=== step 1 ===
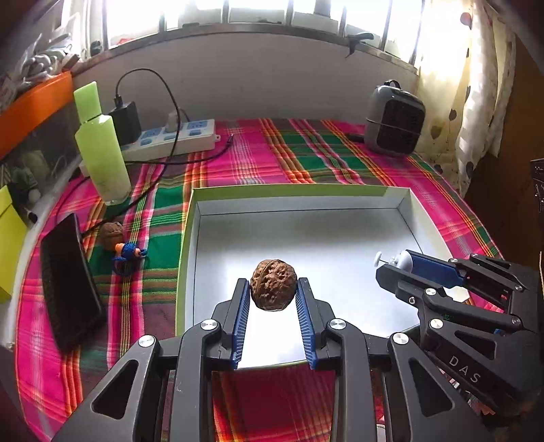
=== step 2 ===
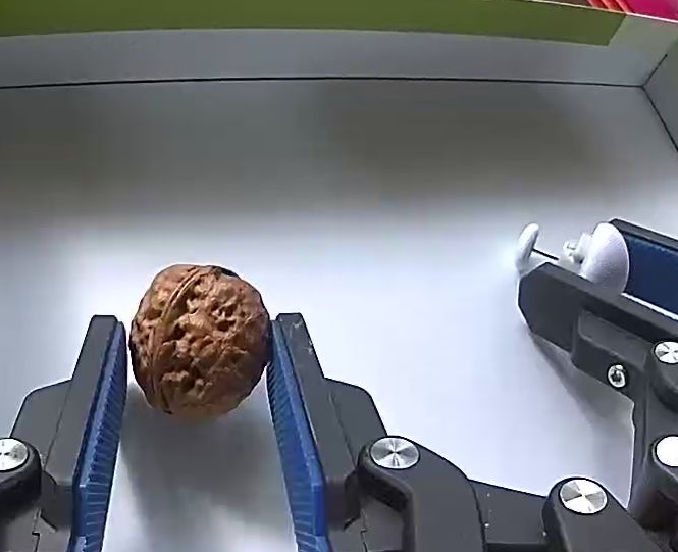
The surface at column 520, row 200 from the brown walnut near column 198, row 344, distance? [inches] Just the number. 4.4
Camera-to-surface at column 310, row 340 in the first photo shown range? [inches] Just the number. 2.7
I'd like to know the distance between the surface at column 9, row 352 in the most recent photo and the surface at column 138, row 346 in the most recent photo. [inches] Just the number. 1.4
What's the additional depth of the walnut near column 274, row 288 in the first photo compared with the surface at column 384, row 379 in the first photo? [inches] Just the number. 2.0
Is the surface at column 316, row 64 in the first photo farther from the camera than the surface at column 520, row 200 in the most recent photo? Yes
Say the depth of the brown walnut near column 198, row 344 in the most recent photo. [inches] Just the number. 4.3
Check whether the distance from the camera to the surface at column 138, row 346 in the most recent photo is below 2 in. No
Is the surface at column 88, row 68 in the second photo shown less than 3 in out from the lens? No
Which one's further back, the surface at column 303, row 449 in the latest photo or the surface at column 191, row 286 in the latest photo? surface at column 191, row 286 in the latest photo
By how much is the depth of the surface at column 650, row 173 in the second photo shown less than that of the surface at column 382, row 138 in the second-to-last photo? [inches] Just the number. 4.1
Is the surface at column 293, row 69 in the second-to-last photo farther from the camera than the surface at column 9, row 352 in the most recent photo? Yes
